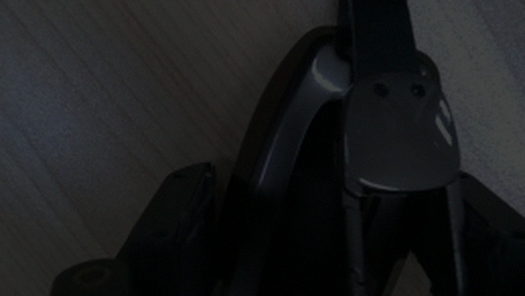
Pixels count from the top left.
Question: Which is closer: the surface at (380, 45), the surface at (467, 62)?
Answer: The surface at (380, 45)

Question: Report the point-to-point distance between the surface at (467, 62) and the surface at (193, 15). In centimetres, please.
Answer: 6.4 centimetres

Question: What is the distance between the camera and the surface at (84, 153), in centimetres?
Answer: 11.0 centimetres

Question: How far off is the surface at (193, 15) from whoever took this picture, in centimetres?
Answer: 10.3 centimetres

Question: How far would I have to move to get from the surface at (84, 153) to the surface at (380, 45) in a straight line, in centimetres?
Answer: 7.6 centimetres

